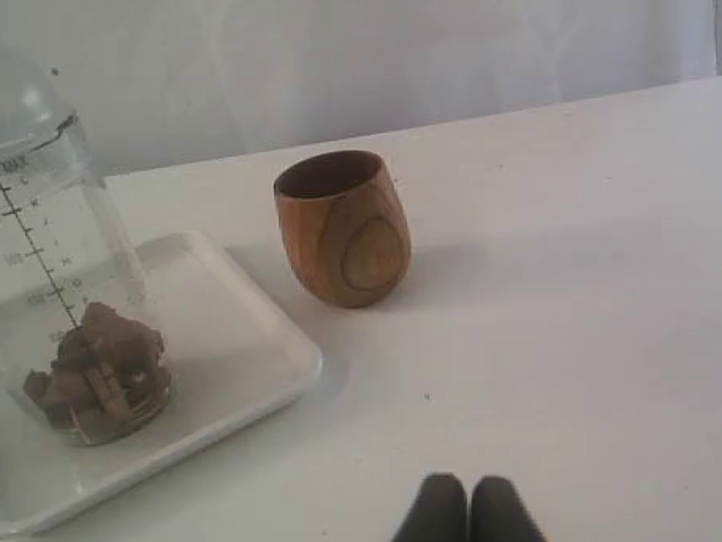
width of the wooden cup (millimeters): 79
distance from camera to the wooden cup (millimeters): 470
